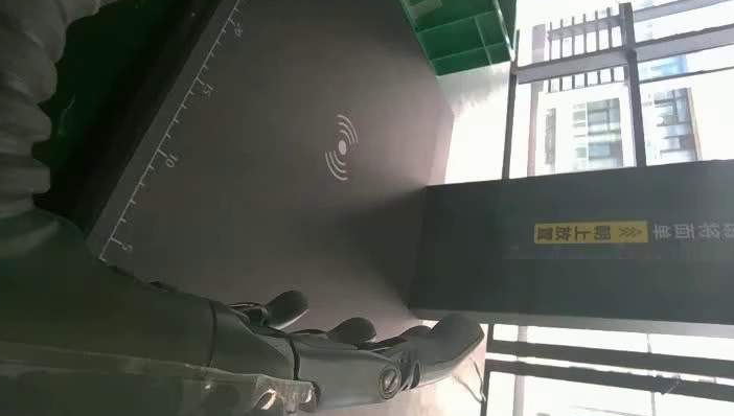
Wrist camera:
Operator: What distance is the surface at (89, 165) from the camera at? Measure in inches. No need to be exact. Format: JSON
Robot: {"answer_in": 8}
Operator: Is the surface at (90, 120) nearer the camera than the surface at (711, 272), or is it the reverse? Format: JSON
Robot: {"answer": "surface at (90, 120)"}
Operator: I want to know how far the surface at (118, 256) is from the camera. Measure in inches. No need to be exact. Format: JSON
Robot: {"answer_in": 8}
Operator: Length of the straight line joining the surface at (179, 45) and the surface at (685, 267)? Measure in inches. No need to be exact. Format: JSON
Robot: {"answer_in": 15}
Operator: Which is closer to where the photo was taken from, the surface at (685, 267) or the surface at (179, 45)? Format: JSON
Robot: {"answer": "surface at (179, 45)"}
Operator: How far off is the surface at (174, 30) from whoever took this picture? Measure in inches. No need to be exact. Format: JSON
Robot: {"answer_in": 10}
